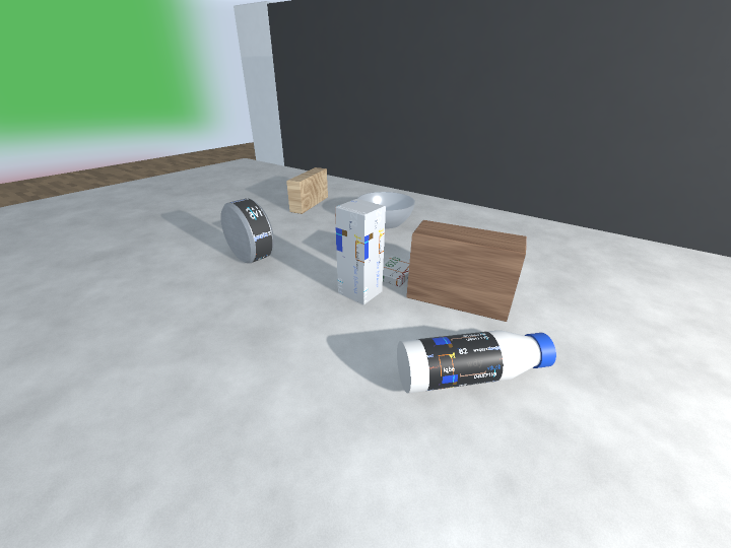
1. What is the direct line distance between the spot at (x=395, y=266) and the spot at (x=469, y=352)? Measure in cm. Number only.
19.9
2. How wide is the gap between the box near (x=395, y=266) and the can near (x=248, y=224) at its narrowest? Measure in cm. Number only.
14.0
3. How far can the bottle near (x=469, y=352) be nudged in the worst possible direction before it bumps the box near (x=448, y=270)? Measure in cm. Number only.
5.0
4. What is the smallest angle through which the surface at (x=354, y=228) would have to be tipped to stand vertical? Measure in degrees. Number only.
0
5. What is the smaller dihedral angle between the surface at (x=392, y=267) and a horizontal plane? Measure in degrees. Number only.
0
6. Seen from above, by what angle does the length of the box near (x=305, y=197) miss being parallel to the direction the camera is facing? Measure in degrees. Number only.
20
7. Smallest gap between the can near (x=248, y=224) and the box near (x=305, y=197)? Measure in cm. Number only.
15.3
